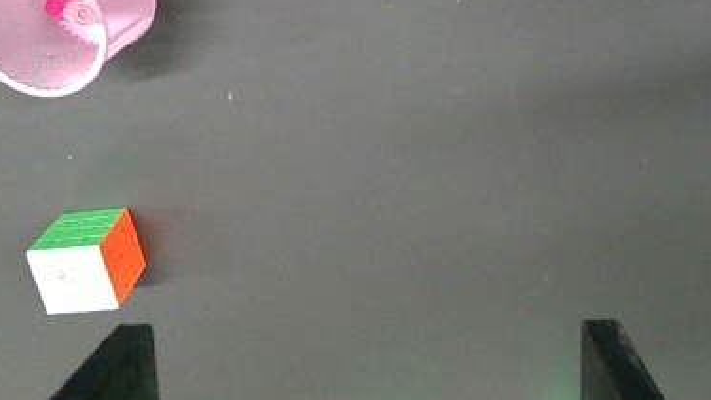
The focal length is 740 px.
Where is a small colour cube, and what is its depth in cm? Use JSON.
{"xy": [90, 262], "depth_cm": 56.9}
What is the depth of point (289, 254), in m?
0.63
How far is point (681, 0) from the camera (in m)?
0.54
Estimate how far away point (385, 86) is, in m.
0.57
